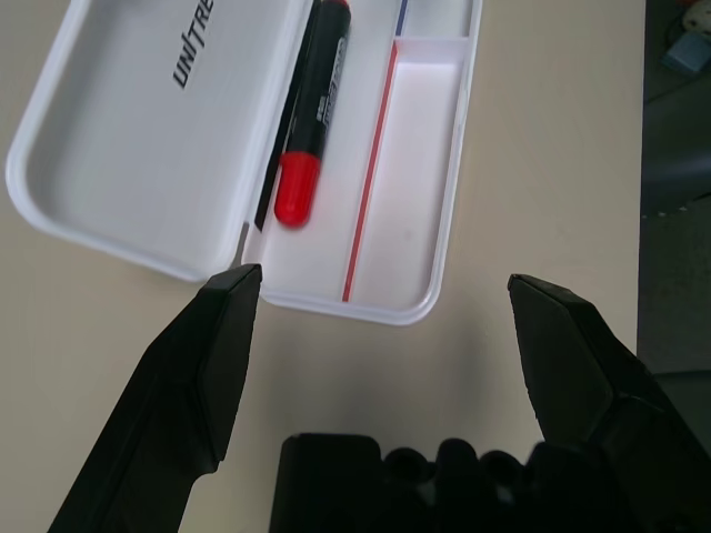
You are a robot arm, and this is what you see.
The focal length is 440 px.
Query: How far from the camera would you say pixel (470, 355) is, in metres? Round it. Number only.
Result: 0.17
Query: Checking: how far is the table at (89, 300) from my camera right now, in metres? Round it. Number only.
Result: 0.22
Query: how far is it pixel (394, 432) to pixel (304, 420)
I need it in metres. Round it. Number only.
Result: 0.04
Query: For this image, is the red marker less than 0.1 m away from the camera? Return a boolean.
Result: False
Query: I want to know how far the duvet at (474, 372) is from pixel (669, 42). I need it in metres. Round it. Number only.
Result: No duvet in view
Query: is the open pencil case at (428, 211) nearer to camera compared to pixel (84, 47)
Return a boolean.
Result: False
